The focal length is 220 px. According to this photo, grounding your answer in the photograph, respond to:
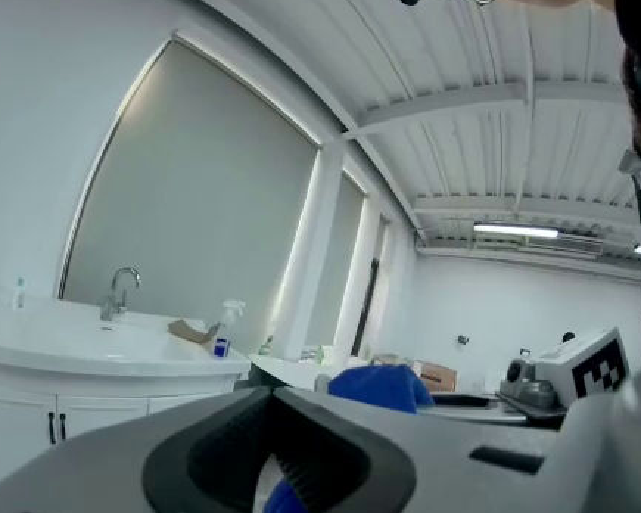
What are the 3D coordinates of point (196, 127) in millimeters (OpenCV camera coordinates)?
(-735, -847, 1180)

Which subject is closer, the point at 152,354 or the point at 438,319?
the point at 152,354

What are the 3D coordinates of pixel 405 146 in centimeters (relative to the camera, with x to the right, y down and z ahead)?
(98.5, -123.0, 242.7)

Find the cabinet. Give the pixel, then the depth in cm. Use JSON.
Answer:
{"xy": [80, 381], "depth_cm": 32.9}

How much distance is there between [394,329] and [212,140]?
3.675m

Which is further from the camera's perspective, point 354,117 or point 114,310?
point 354,117

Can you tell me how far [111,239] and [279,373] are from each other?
3.811 ft

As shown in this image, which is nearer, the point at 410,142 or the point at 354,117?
the point at 354,117

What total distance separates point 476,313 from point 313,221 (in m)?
3.523

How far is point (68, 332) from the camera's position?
408mm

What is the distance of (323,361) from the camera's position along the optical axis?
2.295 meters

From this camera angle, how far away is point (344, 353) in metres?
2.519

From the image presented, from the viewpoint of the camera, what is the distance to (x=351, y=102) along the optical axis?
1938 mm

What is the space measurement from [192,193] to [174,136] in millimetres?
372

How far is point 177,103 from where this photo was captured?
41.79 inches

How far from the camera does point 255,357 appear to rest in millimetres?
1276

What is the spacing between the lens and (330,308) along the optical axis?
96.34 inches

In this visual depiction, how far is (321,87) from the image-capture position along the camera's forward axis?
64.28 inches
